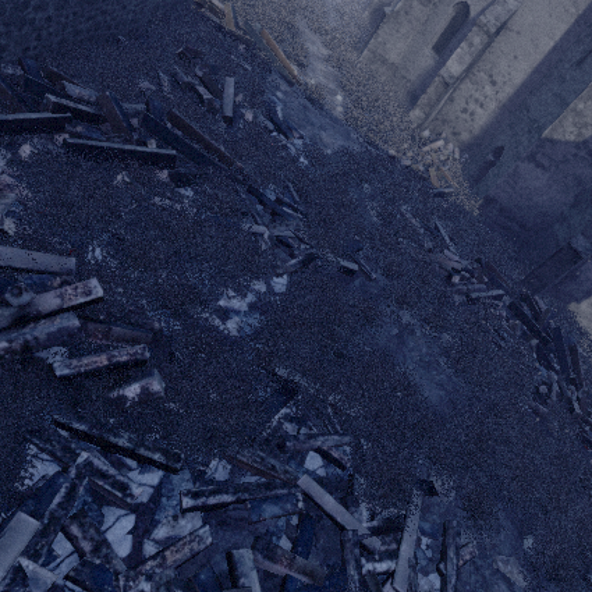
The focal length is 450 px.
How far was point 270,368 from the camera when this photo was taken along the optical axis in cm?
639

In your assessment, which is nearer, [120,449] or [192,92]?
[120,449]

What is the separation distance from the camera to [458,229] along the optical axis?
1260cm

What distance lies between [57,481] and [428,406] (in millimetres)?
5277

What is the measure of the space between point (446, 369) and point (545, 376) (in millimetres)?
3652

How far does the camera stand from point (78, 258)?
6268mm

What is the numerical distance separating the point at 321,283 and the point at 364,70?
13.8 m

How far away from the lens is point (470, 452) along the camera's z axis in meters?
6.97

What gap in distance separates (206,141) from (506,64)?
12.7 metres

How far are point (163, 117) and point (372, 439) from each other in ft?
20.9

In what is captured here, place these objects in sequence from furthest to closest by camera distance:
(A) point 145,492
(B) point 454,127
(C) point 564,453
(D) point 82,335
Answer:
(B) point 454,127 > (C) point 564,453 > (D) point 82,335 > (A) point 145,492

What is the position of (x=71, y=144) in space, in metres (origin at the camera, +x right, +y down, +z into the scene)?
(-3.08, -2.08, 6.98)

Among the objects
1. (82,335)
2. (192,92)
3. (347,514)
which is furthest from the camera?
(192,92)

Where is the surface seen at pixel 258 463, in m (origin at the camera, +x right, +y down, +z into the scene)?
(-0.42, 1.99, 5.20)

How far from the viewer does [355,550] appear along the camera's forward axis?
502cm

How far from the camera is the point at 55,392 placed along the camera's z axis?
468 centimetres

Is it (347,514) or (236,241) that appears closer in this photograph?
(347,514)

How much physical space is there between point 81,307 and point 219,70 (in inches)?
313

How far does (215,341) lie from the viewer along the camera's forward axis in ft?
19.1

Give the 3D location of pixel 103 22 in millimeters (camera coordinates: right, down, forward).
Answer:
(-3443, -4976, 9306)

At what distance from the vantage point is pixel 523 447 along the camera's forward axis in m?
7.70

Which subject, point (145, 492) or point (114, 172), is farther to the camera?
point (114, 172)

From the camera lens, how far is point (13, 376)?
4.43 metres
